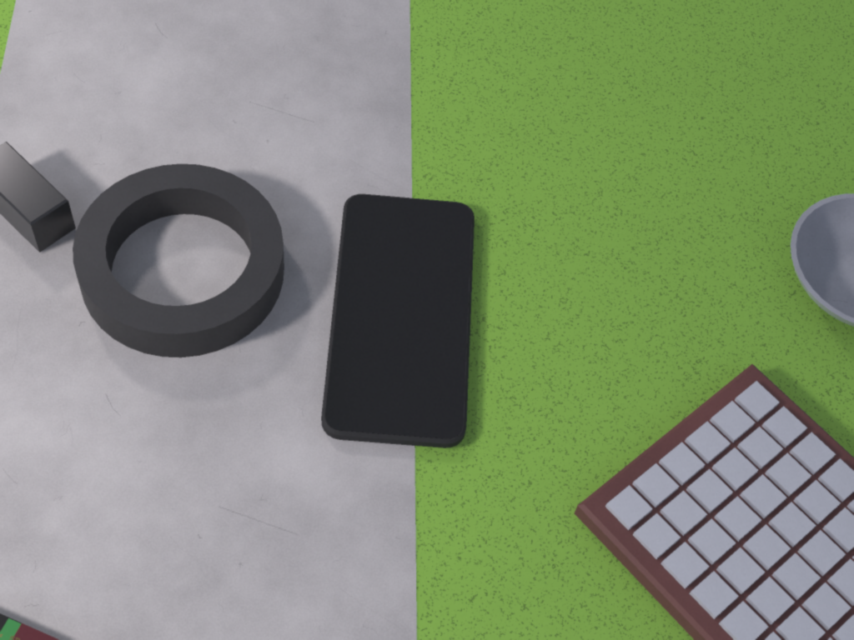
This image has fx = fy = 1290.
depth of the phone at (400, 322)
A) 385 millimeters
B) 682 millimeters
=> B
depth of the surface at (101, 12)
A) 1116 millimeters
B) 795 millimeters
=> B
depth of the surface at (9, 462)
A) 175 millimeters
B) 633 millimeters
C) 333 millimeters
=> B
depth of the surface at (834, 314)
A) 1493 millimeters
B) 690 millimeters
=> B
